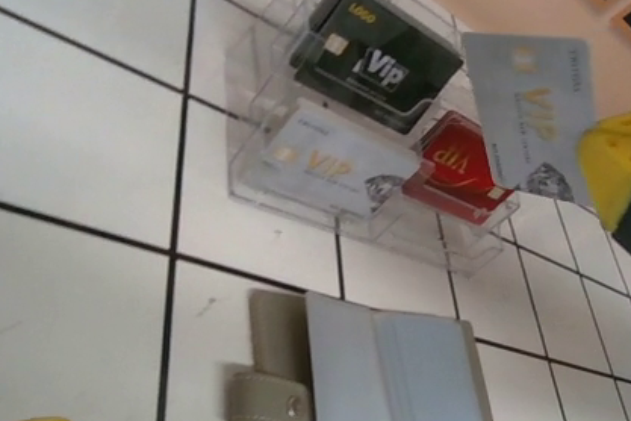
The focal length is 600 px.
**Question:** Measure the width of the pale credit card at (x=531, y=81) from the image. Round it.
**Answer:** The pale credit card at (x=531, y=81): about 2 in.

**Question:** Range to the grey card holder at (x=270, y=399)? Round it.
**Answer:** The camera is 10 in from the grey card holder at (x=270, y=399).

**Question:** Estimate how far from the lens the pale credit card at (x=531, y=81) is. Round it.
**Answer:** Maybe 9 in.

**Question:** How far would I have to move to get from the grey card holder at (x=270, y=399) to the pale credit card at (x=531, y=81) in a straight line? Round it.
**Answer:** Roughly 7 in in a straight line.

